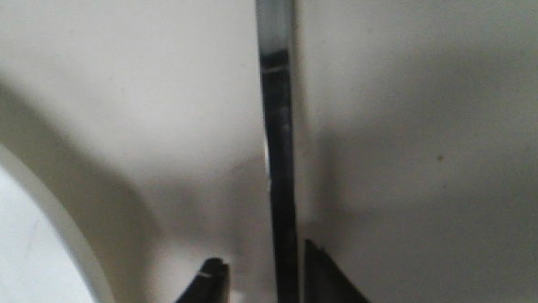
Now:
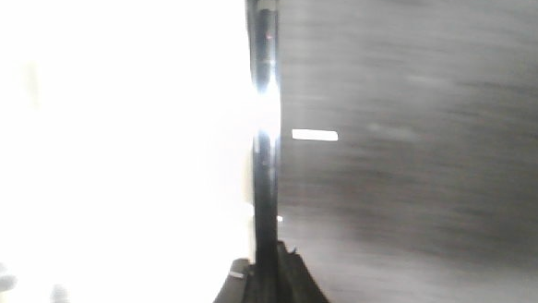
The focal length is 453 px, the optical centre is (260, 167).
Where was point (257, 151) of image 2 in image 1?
moved
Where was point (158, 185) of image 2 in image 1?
out of view
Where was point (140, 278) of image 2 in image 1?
out of view
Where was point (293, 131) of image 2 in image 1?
out of view
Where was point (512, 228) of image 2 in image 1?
out of view
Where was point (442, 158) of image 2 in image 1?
out of view
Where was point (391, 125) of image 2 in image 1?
out of view
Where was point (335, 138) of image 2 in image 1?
out of view
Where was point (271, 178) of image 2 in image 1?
moved
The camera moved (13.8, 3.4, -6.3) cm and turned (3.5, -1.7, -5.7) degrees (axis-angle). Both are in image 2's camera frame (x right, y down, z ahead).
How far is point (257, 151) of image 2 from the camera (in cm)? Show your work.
Match in image 1: it moved, so can't triangulate
Estimated depth ≈ 11.9 cm
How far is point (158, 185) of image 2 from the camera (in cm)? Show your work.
Match in image 1: out of view, so can't triangulate
Estimated depth ≈ 18.1 cm
